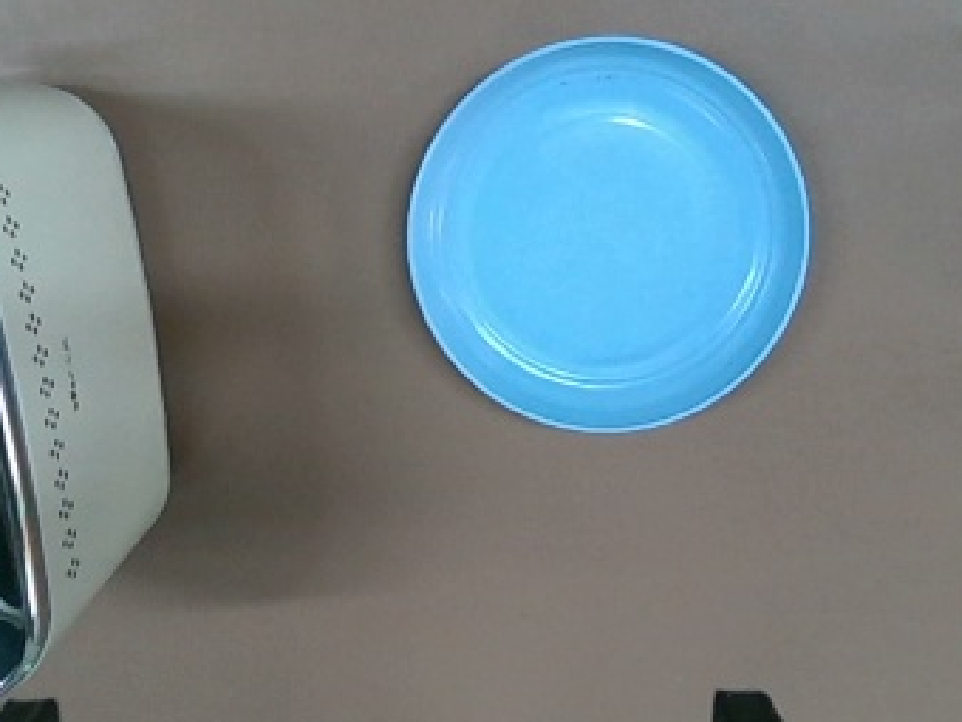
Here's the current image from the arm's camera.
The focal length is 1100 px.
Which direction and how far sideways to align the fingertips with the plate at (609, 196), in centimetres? Right 8.3 cm
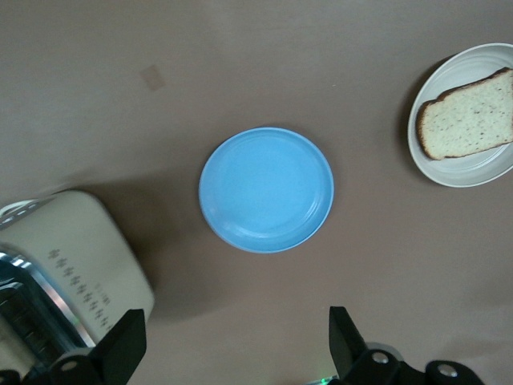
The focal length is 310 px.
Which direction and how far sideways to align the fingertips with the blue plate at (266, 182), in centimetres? Right 2.1 cm
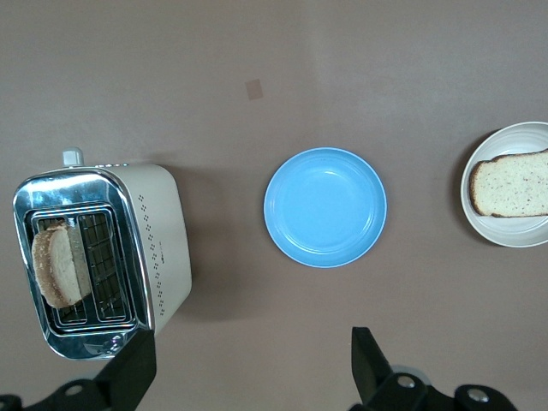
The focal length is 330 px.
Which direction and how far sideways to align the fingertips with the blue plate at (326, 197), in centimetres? Right 9.3 cm
